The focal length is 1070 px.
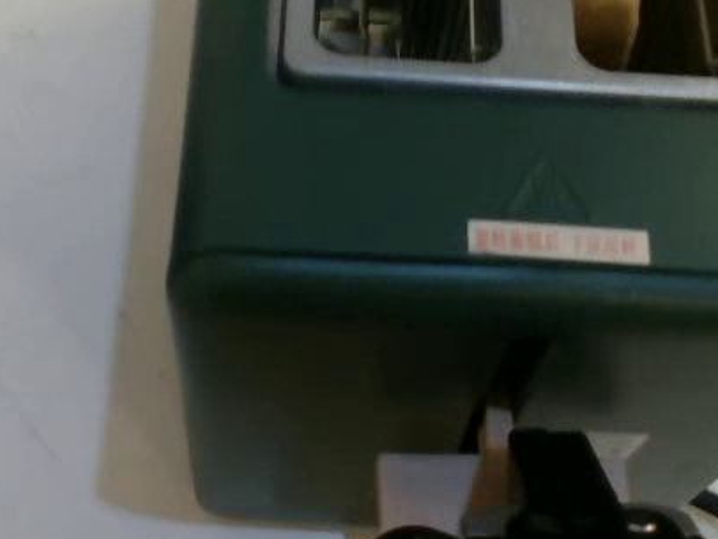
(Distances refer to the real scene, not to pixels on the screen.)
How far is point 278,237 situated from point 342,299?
0.048 feet

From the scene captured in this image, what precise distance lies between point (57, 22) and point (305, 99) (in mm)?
232

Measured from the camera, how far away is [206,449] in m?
0.244

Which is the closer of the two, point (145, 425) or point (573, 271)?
point (573, 271)

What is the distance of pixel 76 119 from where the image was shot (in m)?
0.371

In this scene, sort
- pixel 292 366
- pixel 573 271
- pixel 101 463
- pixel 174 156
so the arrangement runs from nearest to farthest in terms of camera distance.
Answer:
pixel 573 271
pixel 292 366
pixel 101 463
pixel 174 156

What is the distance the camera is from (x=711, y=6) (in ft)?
0.721

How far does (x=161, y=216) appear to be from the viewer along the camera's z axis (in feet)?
1.165

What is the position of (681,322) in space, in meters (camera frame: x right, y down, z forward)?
(0.054, 0.009, 0.178)

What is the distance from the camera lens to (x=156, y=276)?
0.344m

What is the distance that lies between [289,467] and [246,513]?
0.160ft

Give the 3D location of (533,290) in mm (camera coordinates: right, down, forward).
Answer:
(28, 3, 175)

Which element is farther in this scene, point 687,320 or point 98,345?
point 98,345

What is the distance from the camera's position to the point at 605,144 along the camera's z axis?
188mm

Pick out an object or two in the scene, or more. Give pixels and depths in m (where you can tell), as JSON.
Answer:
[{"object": "pale lever", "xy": [412, 493]}, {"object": "dark green toaster", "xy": [536, 168], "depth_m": 0.184}]

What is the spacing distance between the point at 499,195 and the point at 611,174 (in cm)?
2.0

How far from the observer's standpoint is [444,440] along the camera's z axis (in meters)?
0.230

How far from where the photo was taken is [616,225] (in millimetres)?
180
